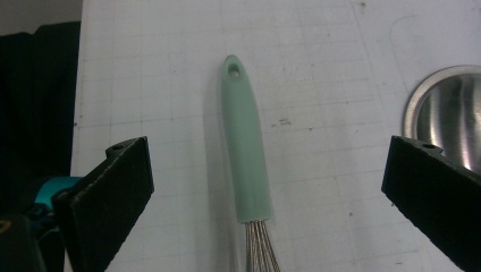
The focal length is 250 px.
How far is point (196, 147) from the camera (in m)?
0.188
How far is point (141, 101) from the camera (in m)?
0.196
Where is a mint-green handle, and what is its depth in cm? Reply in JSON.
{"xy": [239, 108], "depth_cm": 17.5}
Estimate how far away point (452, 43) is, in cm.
22.9
